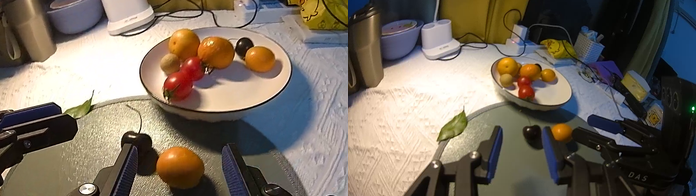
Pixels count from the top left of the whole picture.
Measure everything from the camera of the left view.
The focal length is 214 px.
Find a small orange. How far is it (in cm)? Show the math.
Pixel: (180, 166)
Opposite edges: (162, 152), (198, 184)
Apparent span = sqrt((198 - 162)^2 + (184 - 152)^2) = 48 px
True span: about 3.6 cm
Distance = focal length * true span / apparent span = 214 * 3.6 / 48 = 16.1 cm
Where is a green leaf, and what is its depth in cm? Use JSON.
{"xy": [80, 107], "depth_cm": 25.5}
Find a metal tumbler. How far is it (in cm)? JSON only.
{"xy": [32, 22], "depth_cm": 32.1}
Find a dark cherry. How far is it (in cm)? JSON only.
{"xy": [141, 141], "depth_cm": 18.0}
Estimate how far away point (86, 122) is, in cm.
23.5
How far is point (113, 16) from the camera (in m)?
0.42
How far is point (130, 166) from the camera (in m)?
0.10
